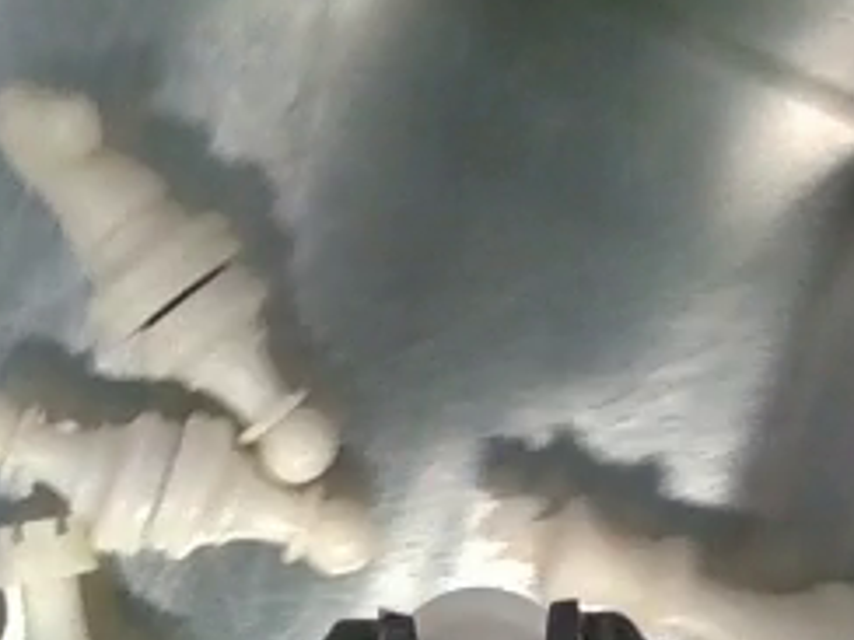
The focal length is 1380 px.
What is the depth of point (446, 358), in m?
0.17
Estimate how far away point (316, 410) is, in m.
0.16
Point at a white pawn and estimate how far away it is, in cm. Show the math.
Position in the image: (176, 306)
Edges: (89, 317), (237, 246)
Apparent span = √((237 − 89)² + (317 − 246)²) = 164 px
Real span ≈ 1.8 cm
Distance from the camera = focal length × real span ÷ apparent span = 1380 × 1.8 ÷ 164 = 15.1 cm
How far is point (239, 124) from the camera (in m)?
0.17
